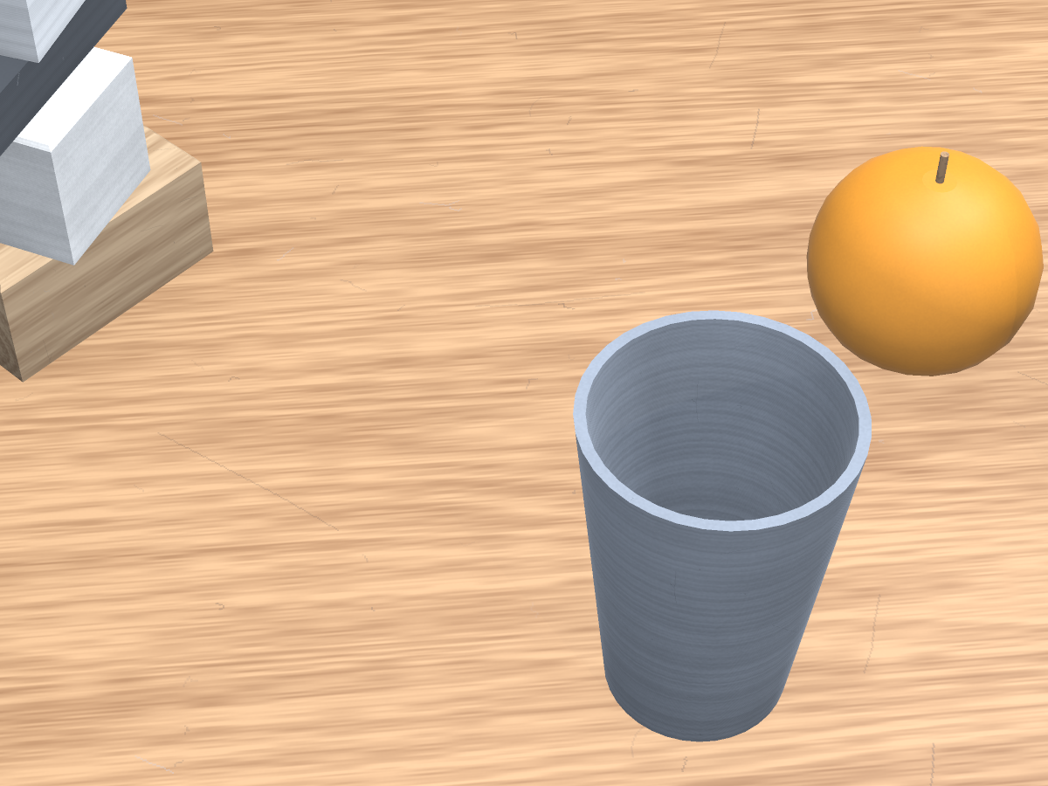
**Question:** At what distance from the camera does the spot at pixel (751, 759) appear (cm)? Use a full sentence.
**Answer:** The distance between the lens and the spot at pixel (751, 759) is 55.8 cm.

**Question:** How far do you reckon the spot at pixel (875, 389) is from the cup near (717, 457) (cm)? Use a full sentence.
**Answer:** The actual distance between the spot at pixel (875, 389) and the cup near (717, 457) is close to 11.0 cm.

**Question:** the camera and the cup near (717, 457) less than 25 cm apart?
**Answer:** nope

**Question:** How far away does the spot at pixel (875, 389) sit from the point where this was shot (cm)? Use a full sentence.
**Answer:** The estimated depth of the spot at pixel (875, 389) from the camera is 64.9 cm.

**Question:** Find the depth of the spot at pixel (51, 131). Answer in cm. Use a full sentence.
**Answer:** The z-distance from the camera to the spot at pixel (51, 131) is 59.6 cm.

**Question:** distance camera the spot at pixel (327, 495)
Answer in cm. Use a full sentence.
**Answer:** The camera sees the spot at pixel (327, 495) at a depth of 61.9 cm.

